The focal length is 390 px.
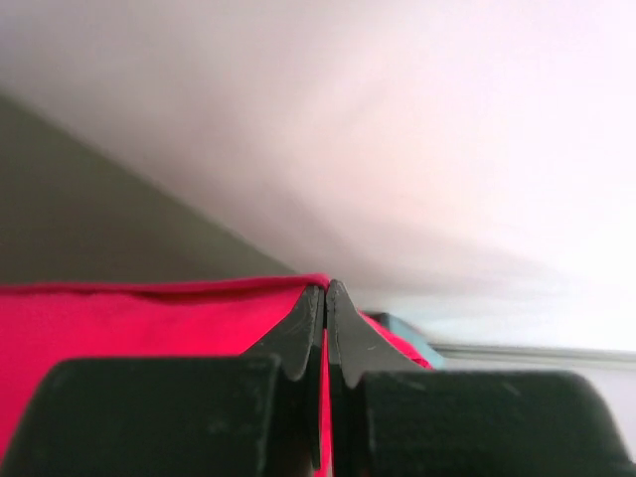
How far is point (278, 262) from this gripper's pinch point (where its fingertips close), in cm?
49.5

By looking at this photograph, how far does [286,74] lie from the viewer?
0.269 metres

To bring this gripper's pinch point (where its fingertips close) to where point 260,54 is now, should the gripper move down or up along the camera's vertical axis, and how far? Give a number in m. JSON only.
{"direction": "up", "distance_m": 0.142}

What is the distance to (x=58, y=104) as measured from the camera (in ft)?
1.126

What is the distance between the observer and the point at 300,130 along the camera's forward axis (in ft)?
1.063

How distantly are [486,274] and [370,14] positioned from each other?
441 mm

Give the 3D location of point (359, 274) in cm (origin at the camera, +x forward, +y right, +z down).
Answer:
(65.0, 6.0, 5.9)

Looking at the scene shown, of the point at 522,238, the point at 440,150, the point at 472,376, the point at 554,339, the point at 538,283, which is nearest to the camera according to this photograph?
the point at 472,376

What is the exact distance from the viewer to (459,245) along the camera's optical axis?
0.483 m

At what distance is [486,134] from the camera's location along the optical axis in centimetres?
29.3

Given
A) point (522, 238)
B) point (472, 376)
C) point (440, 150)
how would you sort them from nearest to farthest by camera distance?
point (472, 376) → point (440, 150) → point (522, 238)

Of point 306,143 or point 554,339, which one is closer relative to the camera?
point 306,143

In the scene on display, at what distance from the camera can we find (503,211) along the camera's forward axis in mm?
391

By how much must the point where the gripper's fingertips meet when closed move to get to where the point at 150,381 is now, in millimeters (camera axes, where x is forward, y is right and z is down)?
(-116, -16, -7)

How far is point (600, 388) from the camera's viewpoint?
86.0 cm

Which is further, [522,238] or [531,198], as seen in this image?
[522,238]

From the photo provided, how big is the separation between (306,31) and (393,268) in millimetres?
419

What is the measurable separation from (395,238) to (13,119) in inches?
16.19

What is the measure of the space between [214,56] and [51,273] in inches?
9.90

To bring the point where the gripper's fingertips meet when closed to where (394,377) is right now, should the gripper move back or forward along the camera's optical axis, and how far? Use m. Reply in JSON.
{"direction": "back", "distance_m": 0.116}

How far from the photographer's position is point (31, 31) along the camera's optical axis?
0.888 feet

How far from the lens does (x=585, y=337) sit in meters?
0.801

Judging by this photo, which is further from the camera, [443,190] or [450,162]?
[443,190]

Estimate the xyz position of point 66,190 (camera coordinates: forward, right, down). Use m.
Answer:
(0.372, -0.249, -0.047)

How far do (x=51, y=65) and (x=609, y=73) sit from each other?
39.0 cm

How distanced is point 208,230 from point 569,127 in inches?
16.33

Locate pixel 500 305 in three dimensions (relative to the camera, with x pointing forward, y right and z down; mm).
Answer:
(691, 317, 119)
